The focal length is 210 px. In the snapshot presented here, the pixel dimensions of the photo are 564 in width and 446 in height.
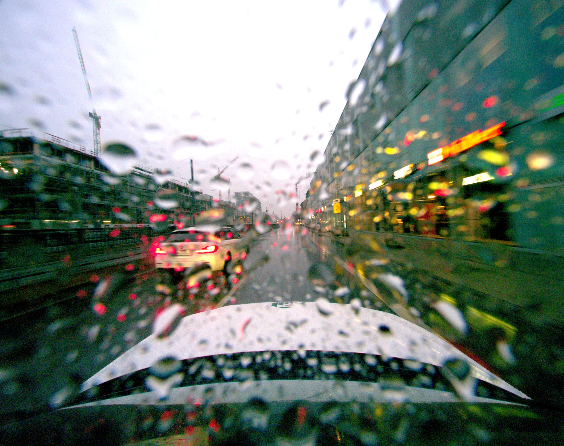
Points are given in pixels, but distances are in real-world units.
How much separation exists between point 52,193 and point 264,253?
56491 mm

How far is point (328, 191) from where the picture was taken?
64.1 feet

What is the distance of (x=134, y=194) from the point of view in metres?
64.6

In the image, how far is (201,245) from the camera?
5038mm

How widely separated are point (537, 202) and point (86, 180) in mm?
21072

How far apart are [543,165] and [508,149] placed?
1382 millimetres

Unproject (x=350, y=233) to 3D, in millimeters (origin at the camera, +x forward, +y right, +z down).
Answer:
(19189, 5882, 1020)

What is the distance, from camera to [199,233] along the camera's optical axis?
5298 mm

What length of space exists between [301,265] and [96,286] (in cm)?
566

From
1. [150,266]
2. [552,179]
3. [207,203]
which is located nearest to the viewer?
[150,266]

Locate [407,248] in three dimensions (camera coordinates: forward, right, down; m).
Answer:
(10.29, 5.90, 1.28)

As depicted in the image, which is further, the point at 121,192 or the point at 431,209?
the point at 121,192

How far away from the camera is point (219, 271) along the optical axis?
221 inches

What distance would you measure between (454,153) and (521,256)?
4171 mm

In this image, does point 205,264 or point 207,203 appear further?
point 207,203

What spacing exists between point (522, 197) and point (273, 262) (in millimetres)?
9351

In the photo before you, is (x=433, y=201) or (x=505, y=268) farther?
(x=433, y=201)

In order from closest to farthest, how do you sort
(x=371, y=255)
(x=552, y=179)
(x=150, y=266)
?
(x=150, y=266)
(x=552, y=179)
(x=371, y=255)

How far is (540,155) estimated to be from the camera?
7.04m

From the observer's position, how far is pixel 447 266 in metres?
6.35

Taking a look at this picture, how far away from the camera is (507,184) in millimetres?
7842

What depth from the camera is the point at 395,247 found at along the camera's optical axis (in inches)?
426

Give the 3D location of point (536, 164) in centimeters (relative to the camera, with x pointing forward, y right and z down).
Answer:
(715, 849, -192)
